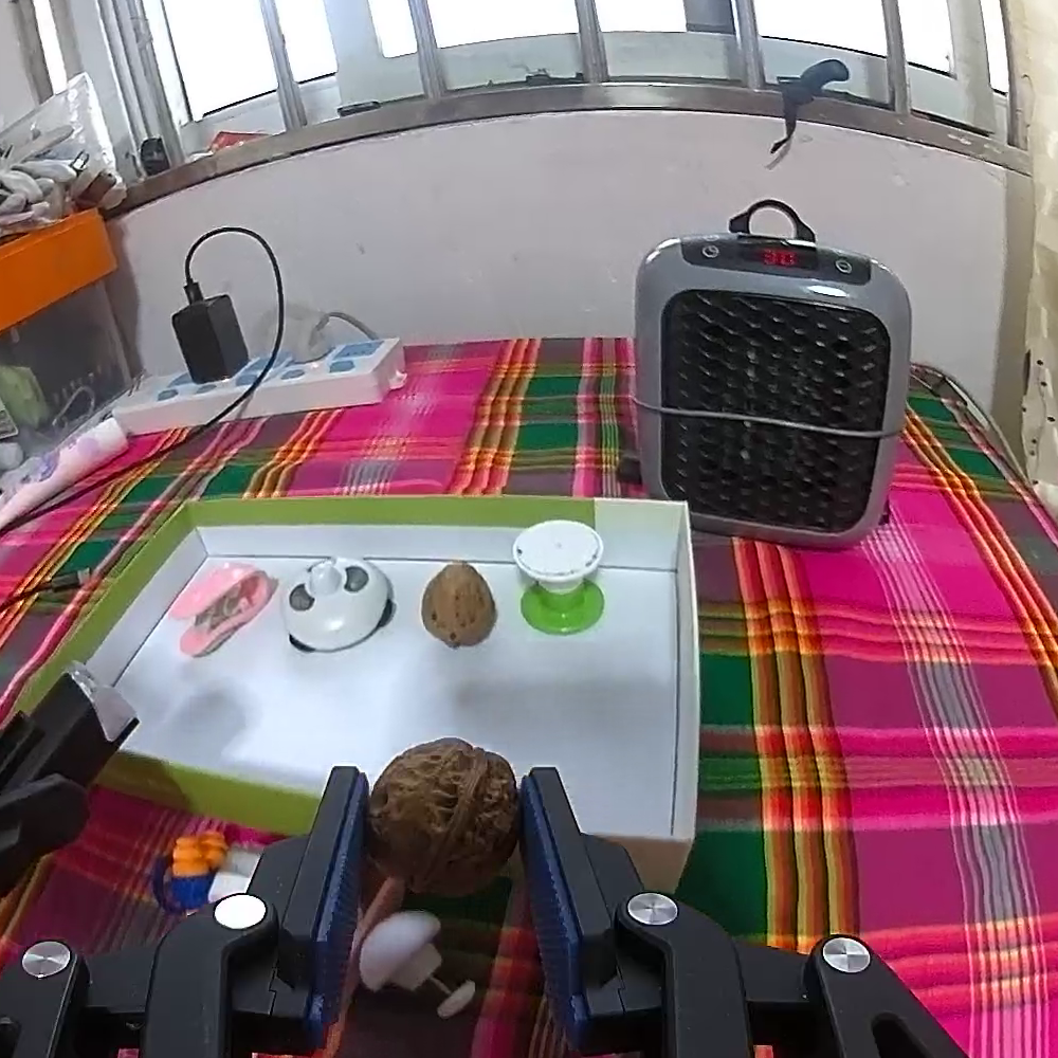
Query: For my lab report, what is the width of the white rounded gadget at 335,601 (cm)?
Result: about 4.4 cm
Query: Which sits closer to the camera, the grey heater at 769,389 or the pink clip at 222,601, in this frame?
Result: the grey heater
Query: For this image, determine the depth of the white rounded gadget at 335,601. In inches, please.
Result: about 10.1 in
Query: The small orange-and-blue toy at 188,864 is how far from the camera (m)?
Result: about 0.177 m
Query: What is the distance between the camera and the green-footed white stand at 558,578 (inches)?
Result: about 8.9 in
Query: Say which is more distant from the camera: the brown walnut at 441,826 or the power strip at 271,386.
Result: the power strip
